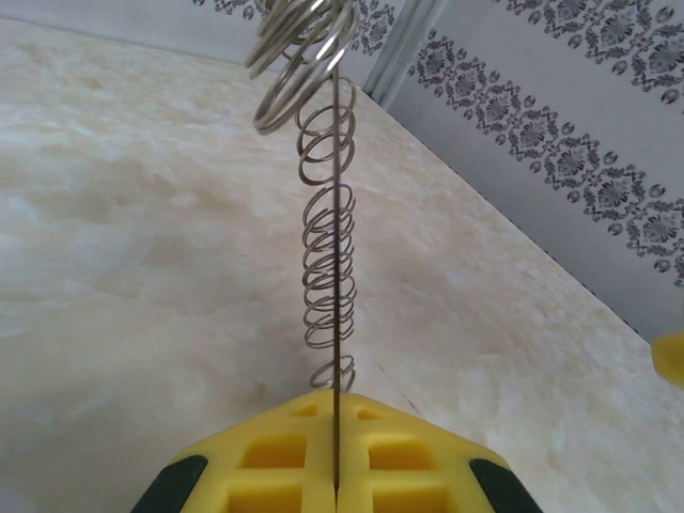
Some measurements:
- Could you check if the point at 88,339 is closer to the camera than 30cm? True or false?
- True.
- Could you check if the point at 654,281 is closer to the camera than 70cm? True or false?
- True.
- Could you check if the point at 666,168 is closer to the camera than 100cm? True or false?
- True.
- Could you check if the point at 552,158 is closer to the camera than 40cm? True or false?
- False.
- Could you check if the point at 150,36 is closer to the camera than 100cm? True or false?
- True.
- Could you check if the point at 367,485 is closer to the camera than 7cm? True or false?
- True.
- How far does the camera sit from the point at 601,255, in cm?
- ~49.6cm.
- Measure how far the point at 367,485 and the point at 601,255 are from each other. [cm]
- ~53.9cm.
